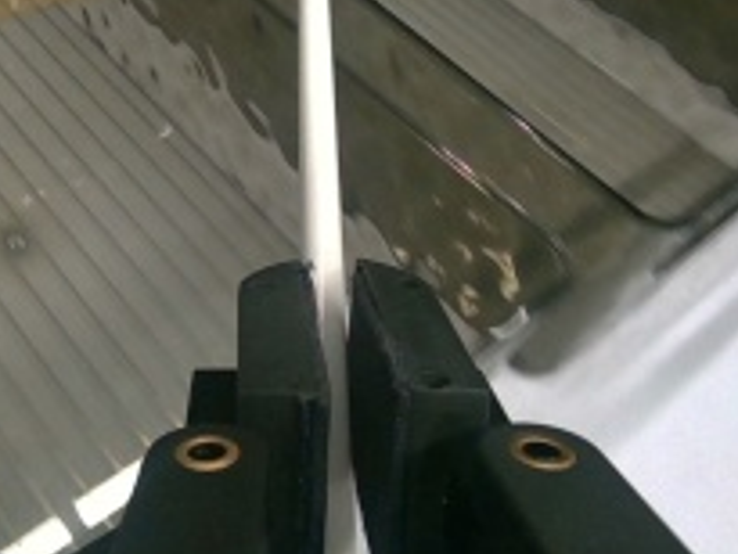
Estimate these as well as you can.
The photo places the spot at pixel (347, 131) at a depth of 8.5 in.
From where the picture was taken, the spot at pixel (599, 221) is about 8.0 in away.
Measured from the camera, the spot at pixel (430, 120) is 8.9 in away.
Seen from the camera, the spot at pixel (210, 487) lies at a depth of 2.5 in.
Depth-wise, of the spot at pixel (228, 321) and the spot at pixel (617, 246), the nearer is the spot at pixel (617, 246).
Relative to the camera, the spot at pixel (16, 365) sits at a depth of 8.3 in.
Measured point to point, the spot at pixel (617, 246) and the spot at pixel (599, 221) are 0.3 in apart.
The spot at pixel (430, 120) and the spot at pixel (210, 487) sit about 7.0 in from each other.
